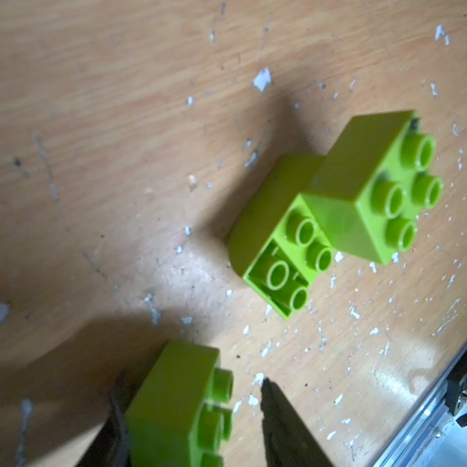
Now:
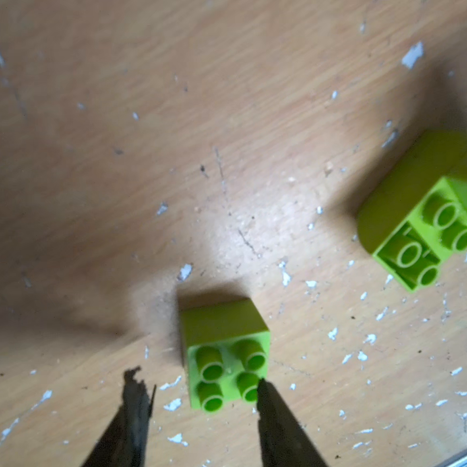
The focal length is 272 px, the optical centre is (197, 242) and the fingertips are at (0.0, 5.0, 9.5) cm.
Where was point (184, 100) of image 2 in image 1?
out of view
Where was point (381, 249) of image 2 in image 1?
[250, 270]
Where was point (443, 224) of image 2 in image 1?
[304, 242]
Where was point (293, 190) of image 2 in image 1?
[153, 204]
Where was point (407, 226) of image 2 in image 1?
[273, 245]
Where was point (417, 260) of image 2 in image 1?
[286, 282]
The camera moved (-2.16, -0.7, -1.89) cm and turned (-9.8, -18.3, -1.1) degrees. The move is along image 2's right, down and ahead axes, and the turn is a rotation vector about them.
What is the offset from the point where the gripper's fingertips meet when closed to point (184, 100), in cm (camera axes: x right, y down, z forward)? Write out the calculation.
Match in image 1: out of view, so can't triangulate
Depth by eye ≈ 7.9 cm
Right of the camera ≈ -0.4 cm
Down from the camera ≈ -3.9 cm
Offset = (right, down, depth) - fingertips = (-0.4, -3.9, 7.9) - (0.0, 5.0, 9.5) = (-0.4, -8.9, -1.6) cm
Between the fingers? no
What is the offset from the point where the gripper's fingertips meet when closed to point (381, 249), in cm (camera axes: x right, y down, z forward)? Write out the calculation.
Match in image 1: (250, 270)
Lens distortion: small
With the camera's turn undone = (250, 270) rotated by (9.8, 18.3, 1.1) degrees = (349, 226)
Parallax in x = 349 - 381 = -32 px
Pixels from centre = 349 - 197 = 152 px
Depth = (focal length · move right - pixels from centre · move ahead) / parallax = (272 · (-2.16) - 152 · (-1.89)) / (-32) = (-587.52 - (-287.28)) / (-32) = -300.24 / (-32) = 9.4 cm
Right of the camera = (x - centre x) · depth / focal length = (381 - 197) · 9.4 / 272 = 6.4 cm
Down from the camera = (y - centre y) · depth / focal length = (249 - 242) · 9.4 / 272 = 0.2 cm
Offset = (right, down, depth) - fingertips = (6.4, 0.2, 9.4) - (0.0, 5.0, 9.5) = (6.4, -4.8, -0.1) cm
Between the fingers? no
